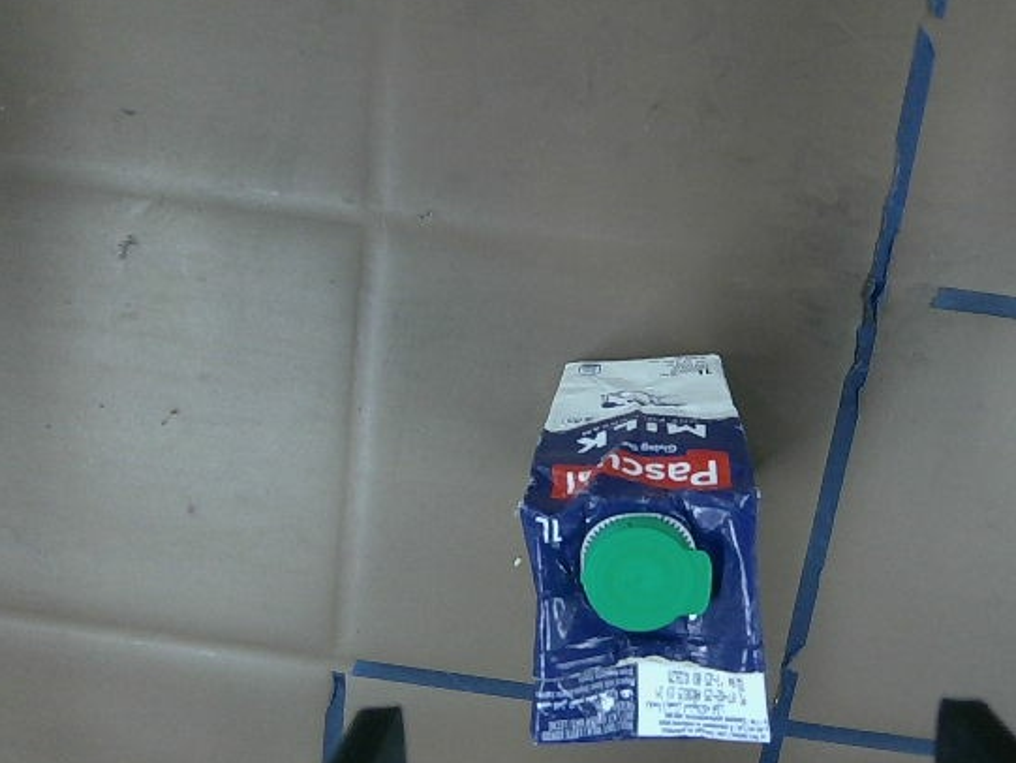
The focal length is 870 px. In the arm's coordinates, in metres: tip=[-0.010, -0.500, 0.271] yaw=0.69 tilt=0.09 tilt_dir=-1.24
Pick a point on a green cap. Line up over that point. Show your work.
Green cap: pixel (645, 576)
Going straight down, the gripper lands at: (653, 562)
Offset right in the image ≈ -0.003 m
Offset up in the image ≈ -0.004 m
Image right, in the arm's axes = (cos(yaw), sin(yaw)) = (cos(0.69), sin(0.69)) = (0.771, 0.637)
Image up, in the arm's axes = (-sin(yaw), cos(yaw)) = (-0.637, 0.771)
Move = offset right × image right + offset up × image up = -0.003 × (0.771, 0.637) + (-0.004) × (-0.637, 0.771) = (0.000, -0.005) m
New position = tip + move = (-0.010, -0.500) + (0.000, -0.005) = (-0.010, -0.505) m
Distance to move = √(0.000² + (-0.005)²) = 0.005 m
Already lined up (within 0.02 m)? 0.005 < 0.02, so yes
